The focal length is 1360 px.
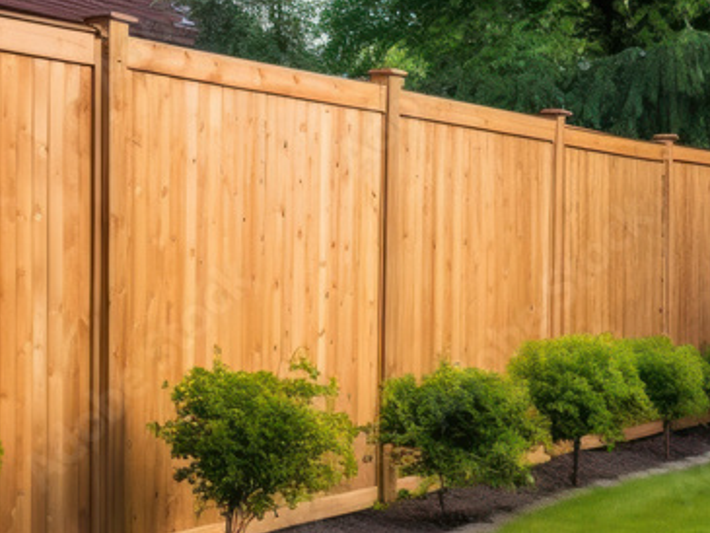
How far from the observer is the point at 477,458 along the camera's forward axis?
714cm

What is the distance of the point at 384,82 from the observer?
24.9 ft

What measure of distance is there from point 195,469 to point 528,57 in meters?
11.0

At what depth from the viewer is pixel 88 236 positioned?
555 cm

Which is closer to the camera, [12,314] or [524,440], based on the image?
[12,314]

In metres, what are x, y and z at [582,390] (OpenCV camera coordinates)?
(1.36, 0.74, 8.17)

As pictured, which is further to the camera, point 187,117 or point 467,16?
point 467,16

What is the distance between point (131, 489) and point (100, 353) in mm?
632

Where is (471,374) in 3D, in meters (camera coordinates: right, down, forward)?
(0.63, 0.58, 7.35)

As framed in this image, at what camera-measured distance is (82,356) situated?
218 inches

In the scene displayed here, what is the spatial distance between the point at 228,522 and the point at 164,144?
1.65m

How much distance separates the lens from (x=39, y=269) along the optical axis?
17.4ft

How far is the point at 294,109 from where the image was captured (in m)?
6.78

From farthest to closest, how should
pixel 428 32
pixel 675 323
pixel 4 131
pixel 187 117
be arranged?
pixel 428 32 → pixel 675 323 → pixel 187 117 → pixel 4 131

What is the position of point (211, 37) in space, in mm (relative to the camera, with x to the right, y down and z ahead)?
(-1702, -2695, 16027)

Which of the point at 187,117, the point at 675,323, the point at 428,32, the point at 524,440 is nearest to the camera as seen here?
the point at 187,117

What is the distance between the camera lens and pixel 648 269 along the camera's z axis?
10784 mm

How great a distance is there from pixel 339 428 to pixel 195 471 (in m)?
0.65

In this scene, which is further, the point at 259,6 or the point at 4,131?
the point at 259,6

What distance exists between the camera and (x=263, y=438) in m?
5.63

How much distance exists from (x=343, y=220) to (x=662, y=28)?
35.1 feet

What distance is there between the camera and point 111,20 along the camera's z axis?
5571mm

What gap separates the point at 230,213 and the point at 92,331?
1.04 meters
